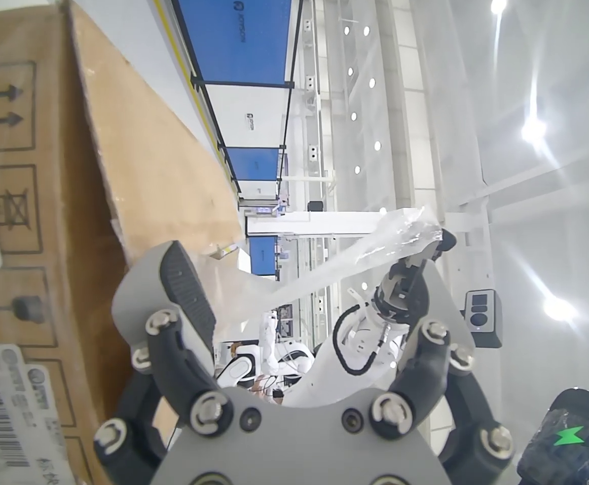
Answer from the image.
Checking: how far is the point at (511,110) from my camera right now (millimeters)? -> About 3772 mm
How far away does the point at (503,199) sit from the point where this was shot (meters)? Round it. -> About 4.11 m
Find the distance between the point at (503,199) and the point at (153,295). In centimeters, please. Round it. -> About 560 cm
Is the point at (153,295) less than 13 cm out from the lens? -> Yes
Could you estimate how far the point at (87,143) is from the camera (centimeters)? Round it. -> About 10 cm
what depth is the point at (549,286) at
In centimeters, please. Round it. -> About 342 cm
